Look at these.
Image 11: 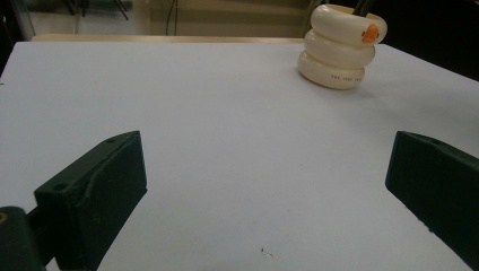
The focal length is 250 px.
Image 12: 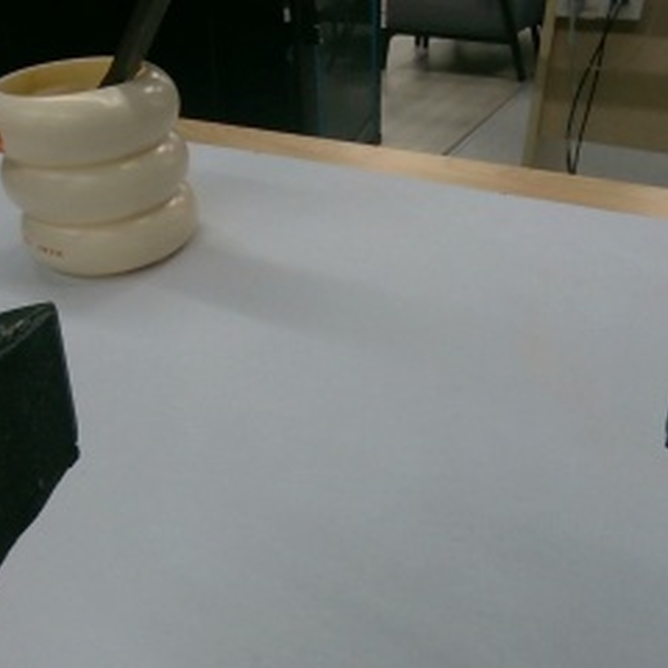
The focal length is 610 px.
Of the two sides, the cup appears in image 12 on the left.
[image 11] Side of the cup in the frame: right.
